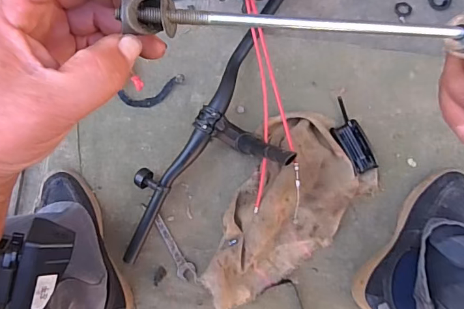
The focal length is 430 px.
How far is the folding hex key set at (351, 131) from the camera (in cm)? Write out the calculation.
Edge pixels: (337, 100), (378, 165)
Physical span: about 12.9 cm
Span in pixels = sqrt((378 - 337)^2 + (165 - 100)^2) = 77 px
Depth = focal length * physical span / span in pixels = 430 * 12.9 / 77 = 72.0 cm
